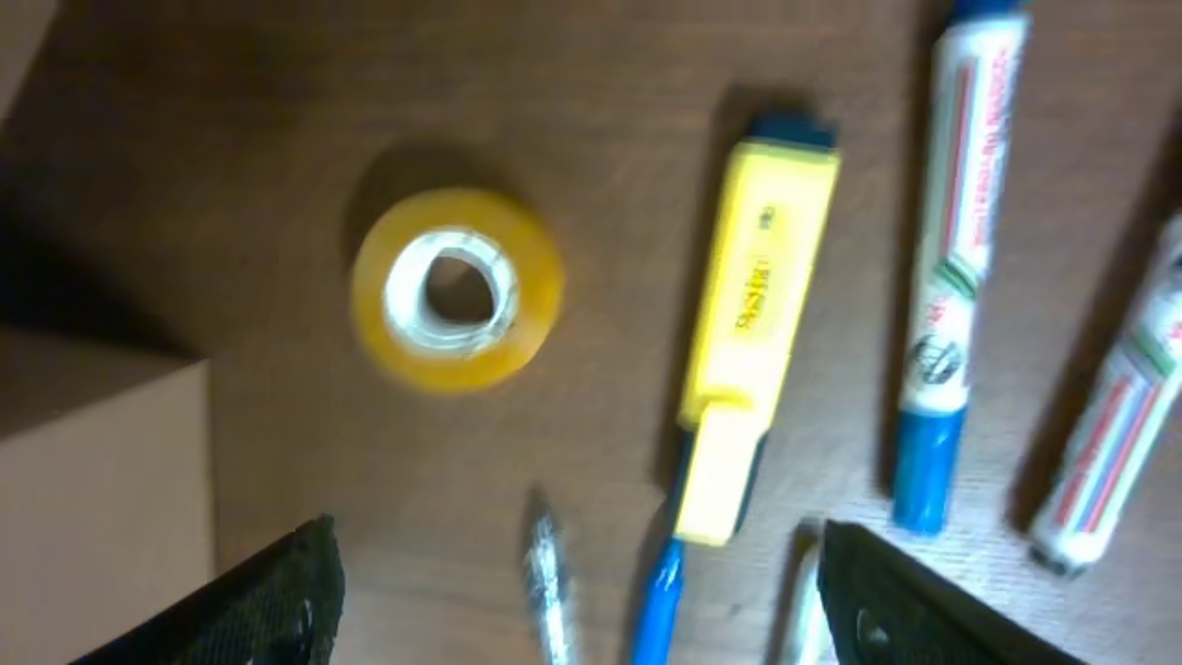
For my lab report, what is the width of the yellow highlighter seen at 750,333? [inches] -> 1.0 in
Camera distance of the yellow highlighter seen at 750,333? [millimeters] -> 159 mm
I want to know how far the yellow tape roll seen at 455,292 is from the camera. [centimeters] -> 18.0 cm
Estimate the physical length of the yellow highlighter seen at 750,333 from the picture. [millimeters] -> 121 mm
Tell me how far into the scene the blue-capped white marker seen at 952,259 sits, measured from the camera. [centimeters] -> 14.7 cm
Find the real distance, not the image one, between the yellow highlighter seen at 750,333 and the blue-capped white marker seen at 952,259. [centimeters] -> 5.2 cm
